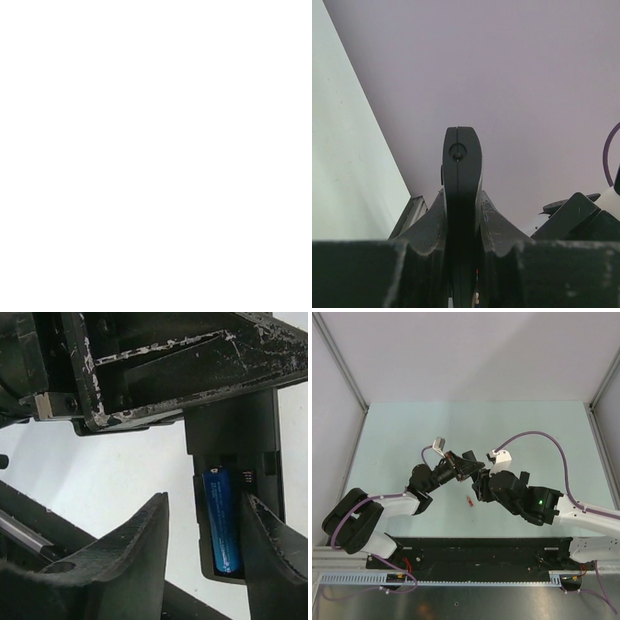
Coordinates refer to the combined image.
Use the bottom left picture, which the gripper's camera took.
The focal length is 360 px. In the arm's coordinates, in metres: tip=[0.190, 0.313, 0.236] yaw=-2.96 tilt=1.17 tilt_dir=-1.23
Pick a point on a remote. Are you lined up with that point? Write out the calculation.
Remote: at (226, 436)
Where the gripper would land if lowered straight down: (204, 501)
Error right in the picture ≈ 0.013 m
Error up in the picture ≈ 0.024 m
Picture right, in the arm's axes = (cos(yaw), sin(yaw)) = (cos(-2.96), sin(-2.96)) = (-0.984, -0.181)
Picture up, in the arm's axes = (-sin(yaw), cos(yaw)) = (0.181, -0.984)
Move = error right × picture right + error up × picture up = 0.013 × (-0.984, -0.181) + 0.024 × (0.181, -0.984) = (-0.008, -0.026) m
Goal = tip + move = (0.190, 0.313) + (-0.008, -0.026) = (0.182, 0.287) m
Length of the move = √((-0.008)² + (-0.026)²) = 0.027 m
Lined up (within 0.02 m)? 0.027 ≥ 0.02, so no
